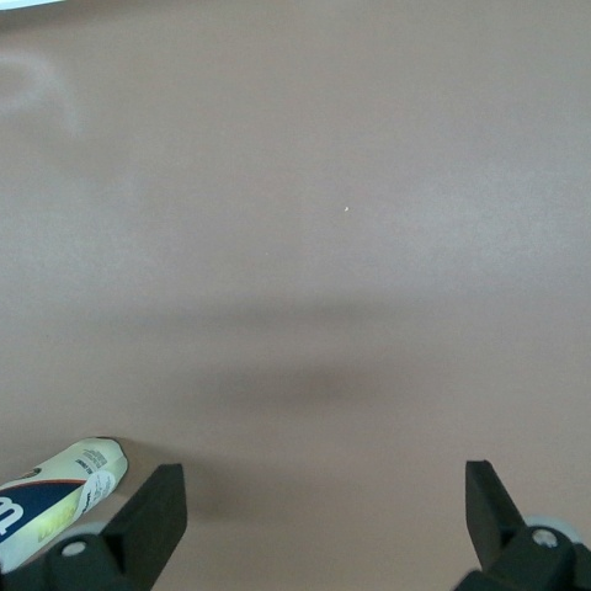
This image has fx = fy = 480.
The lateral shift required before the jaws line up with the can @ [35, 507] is 285 mm left.
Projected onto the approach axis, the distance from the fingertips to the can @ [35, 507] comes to 257 mm.
